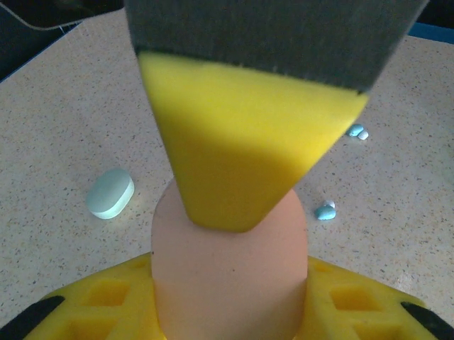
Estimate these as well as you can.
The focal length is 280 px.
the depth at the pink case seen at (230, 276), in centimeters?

approximately 6.8 centimeters

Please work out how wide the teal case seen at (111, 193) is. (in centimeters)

approximately 6.0 centimeters

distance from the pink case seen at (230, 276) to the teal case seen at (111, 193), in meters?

approximately 0.273 meters

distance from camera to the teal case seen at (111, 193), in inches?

approximately 12.1 inches

